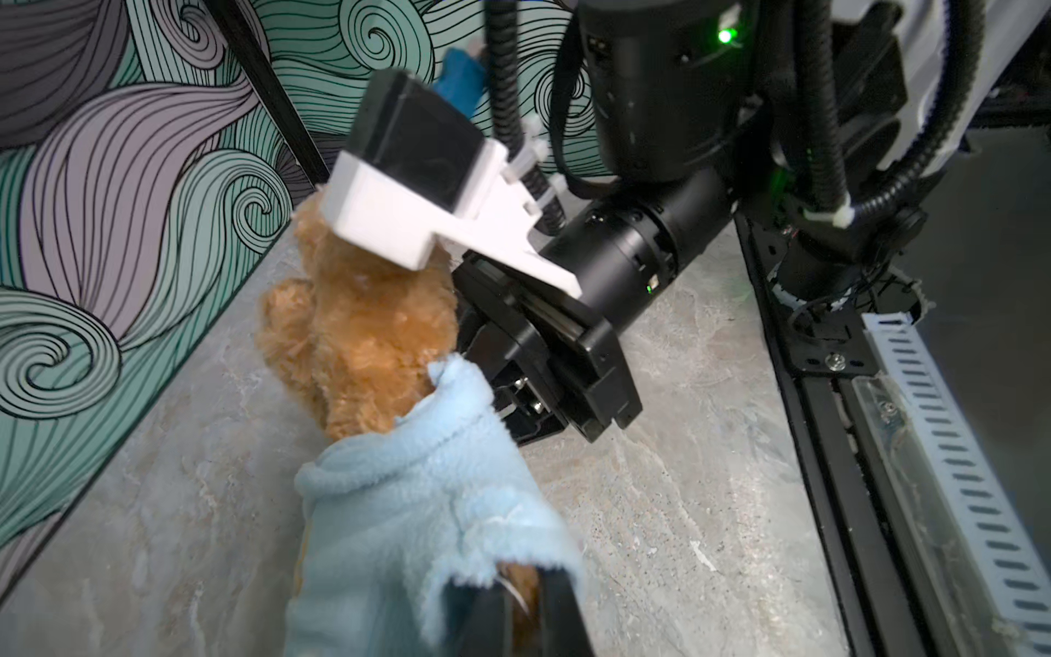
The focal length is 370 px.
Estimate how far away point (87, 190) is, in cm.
43.5
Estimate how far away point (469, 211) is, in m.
0.119
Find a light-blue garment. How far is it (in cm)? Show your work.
Location: (425, 505)
Edges: (300, 590), (526, 466)
Size in the image = sqrt((526 - 300)**2 + (590 - 466)**2) = 258 px
Physical size ~ 8.1 cm
Distance = focal length * physical size / size in the image = 370 * 8.1 / 258 = 11.6 cm
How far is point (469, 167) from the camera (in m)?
0.114
